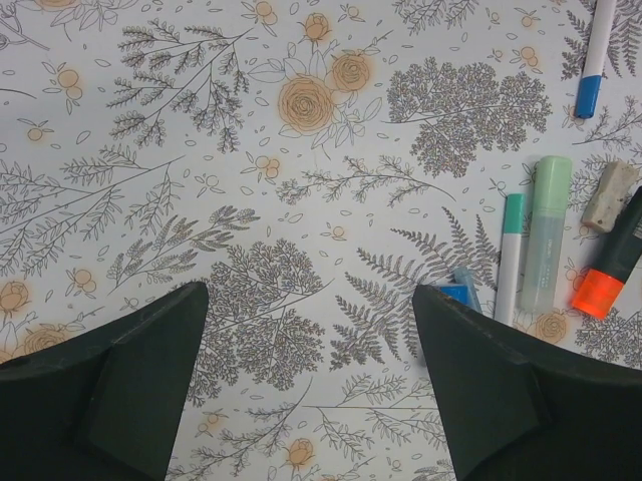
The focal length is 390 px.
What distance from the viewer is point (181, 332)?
0.403ft

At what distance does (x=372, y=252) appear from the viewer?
11.26 inches

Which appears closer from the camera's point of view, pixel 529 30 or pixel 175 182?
pixel 175 182

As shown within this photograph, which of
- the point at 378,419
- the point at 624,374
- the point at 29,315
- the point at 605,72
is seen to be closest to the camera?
the point at 624,374

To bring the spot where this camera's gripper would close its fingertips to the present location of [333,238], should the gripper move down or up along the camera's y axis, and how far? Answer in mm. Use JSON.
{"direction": "up", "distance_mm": 22}

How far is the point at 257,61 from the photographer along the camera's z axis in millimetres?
272

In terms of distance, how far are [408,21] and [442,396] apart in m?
0.271

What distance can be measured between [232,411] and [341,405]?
7.8cm

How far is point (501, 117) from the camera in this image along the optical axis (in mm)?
298

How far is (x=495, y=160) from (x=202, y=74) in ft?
0.731

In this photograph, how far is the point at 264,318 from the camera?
0.276 metres

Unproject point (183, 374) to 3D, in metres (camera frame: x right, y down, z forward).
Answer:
(-0.042, 0.042, 0.126)

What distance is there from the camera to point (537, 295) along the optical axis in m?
0.291

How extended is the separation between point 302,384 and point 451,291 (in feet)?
0.408

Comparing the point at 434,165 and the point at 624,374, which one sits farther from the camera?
the point at 434,165

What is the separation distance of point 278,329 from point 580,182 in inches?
10.31

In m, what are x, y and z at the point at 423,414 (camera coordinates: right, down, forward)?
(0.083, 0.128, 0.294)

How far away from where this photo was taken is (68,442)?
0.068 metres

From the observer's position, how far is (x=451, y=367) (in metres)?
0.111

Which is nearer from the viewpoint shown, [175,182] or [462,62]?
[175,182]

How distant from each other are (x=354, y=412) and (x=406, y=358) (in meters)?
0.055

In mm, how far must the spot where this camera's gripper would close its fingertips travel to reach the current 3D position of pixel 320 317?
137

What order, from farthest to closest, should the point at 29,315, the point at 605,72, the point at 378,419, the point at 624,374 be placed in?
the point at 605,72 → the point at 378,419 → the point at 29,315 → the point at 624,374

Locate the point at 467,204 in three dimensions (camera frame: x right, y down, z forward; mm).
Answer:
(117, -30, 296)

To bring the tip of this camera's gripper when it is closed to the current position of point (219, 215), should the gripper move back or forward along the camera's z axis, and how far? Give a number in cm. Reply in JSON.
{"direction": "forward", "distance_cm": 12.1}

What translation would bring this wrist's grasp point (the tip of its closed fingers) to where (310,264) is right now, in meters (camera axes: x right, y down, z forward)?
(-0.001, -0.004, 0.131)

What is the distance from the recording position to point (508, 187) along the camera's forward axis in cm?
30.0
